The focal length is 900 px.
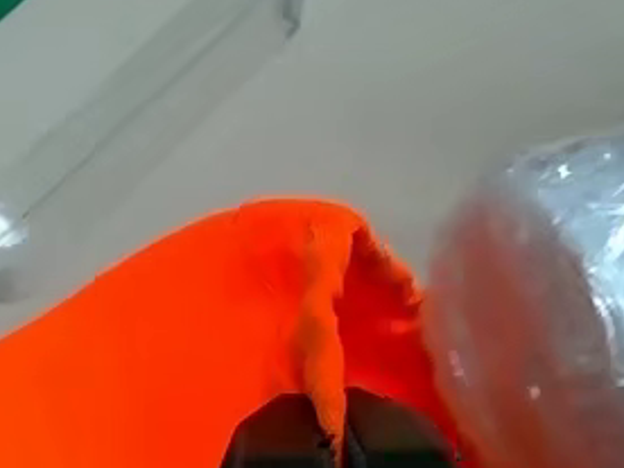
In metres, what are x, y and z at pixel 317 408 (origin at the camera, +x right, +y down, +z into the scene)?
(0.001, 0.019, 0.095)

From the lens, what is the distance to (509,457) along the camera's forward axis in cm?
11.3

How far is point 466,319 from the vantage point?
0.116 m

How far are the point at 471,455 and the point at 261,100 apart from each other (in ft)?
0.519

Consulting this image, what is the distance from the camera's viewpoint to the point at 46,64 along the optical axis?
320 millimetres

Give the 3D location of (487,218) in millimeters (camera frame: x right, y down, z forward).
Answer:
(22, -2, 115)

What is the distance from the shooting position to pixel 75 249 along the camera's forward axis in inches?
9.19

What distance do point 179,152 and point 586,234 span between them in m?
0.161

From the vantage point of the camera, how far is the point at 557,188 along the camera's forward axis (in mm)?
110

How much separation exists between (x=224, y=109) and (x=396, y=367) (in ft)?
0.497

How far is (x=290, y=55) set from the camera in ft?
0.871

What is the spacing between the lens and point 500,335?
11.3cm

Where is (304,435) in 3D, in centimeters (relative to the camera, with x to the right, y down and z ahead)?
(-0.1, 1.9, 8.4)

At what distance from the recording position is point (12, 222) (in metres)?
0.253

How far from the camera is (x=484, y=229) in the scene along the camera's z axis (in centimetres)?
11.5

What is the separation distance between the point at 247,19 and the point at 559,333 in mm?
207
